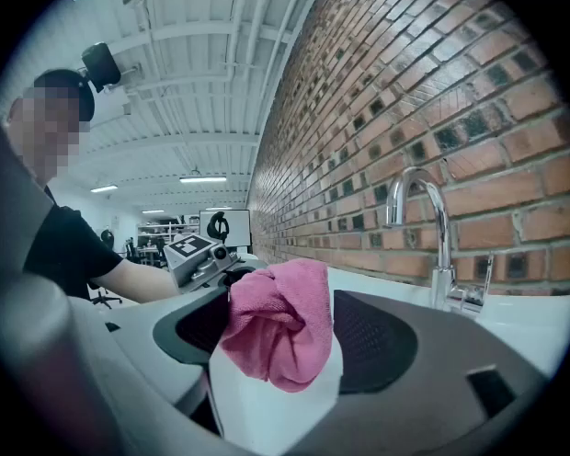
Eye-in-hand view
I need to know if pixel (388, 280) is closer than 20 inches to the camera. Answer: yes
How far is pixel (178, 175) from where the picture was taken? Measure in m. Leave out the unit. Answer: 2.913
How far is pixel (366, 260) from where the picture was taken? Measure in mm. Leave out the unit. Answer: 386
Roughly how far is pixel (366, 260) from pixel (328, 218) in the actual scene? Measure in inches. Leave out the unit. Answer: 9.1
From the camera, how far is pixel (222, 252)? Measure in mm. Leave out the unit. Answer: 197
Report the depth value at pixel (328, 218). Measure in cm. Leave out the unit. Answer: 55.7
